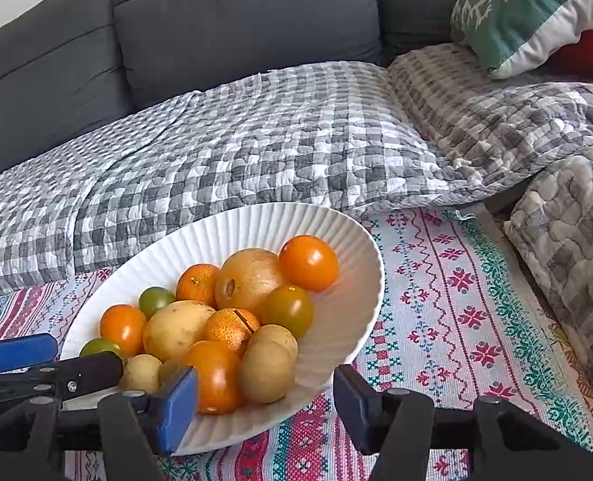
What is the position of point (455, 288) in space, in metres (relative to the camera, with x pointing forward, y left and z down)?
(0.248, -0.100, 0.028)

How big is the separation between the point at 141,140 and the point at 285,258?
433 millimetres

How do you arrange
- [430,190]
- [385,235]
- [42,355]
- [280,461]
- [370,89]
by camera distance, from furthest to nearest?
[370,89]
[385,235]
[430,190]
[42,355]
[280,461]

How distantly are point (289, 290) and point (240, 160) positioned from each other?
0.193 m

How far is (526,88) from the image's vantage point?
0.325m

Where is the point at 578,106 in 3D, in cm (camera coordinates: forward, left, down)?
(27.1, -22.9, -11.3)

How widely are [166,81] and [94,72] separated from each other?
207mm

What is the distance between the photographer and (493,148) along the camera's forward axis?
296mm

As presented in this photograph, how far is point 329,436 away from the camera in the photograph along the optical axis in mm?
182

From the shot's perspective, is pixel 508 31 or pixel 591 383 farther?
pixel 508 31

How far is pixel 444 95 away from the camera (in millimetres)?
451

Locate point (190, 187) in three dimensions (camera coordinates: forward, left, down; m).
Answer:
(0.379, 0.097, -0.050)

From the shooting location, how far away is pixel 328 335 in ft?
0.691

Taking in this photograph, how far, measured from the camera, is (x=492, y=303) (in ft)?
0.764

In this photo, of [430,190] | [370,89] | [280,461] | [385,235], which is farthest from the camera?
[370,89]

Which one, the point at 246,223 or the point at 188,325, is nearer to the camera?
the point at 188,325

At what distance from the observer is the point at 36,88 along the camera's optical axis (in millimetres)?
864

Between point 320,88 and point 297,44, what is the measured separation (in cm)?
21.0

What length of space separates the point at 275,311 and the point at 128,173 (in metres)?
0.308

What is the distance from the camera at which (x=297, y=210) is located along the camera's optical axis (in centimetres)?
31.0

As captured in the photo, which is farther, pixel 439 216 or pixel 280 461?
pixel 439 216

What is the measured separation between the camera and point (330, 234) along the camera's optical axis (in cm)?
28.1

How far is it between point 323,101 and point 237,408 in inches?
16.70
